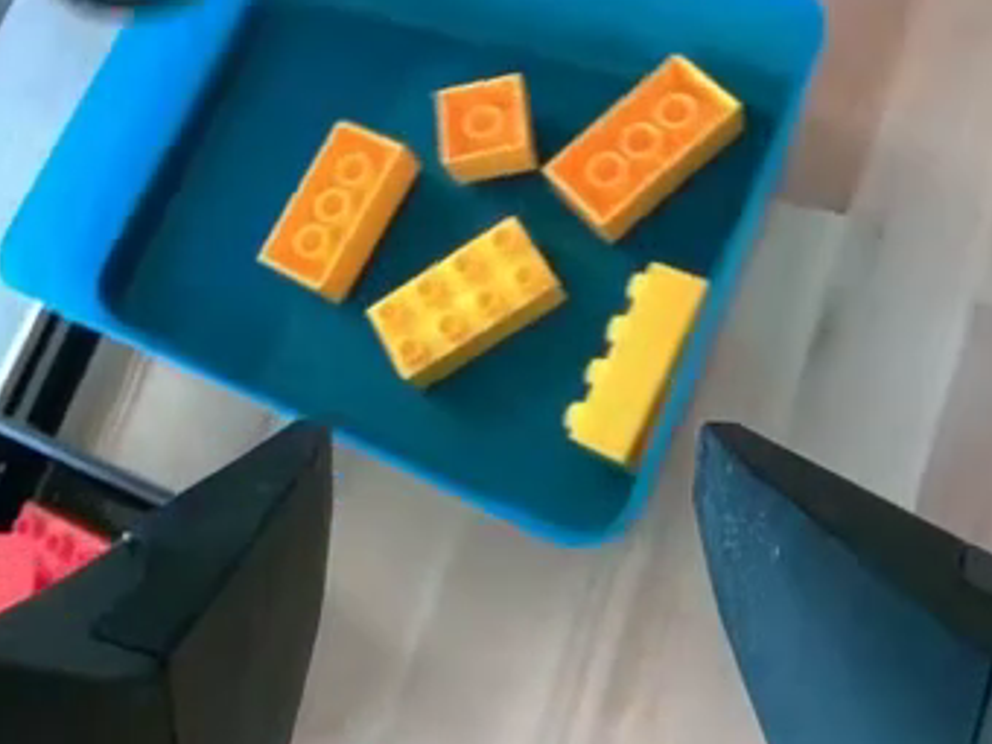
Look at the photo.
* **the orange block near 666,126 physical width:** 1.4 inches
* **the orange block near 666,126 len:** 2.6 inches
